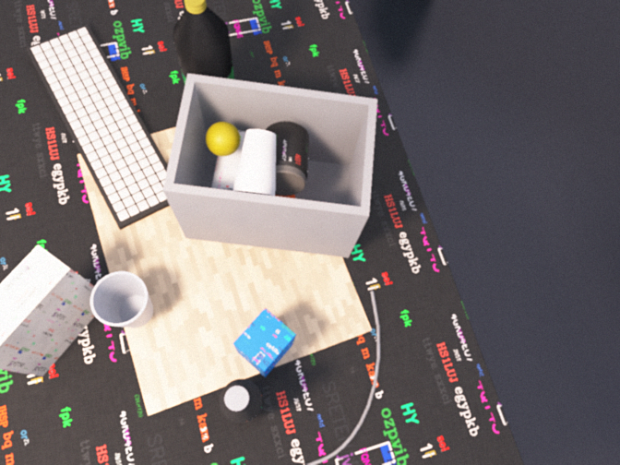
the box at column 28, row 317 distance from viewpoint (inches): 28.7
camera-to-cup at column 122, row 301 distance (inches): 36.4
distance from the cup at column 122, row 301 to point column 73, row 56 (inches): 20.0
closest between the jar at column 290, row 157 and point column 410, row 146: jar at column 290, row 157
proximity winner point column 190, row 24 vs point column 73, row 56: point column 190, row 24
distance between the jar at column 290, row 157 and the box at column 28, row 317 (inches): 17.3
point column 337, row 159 distance from viewpoint (inches): 40.4
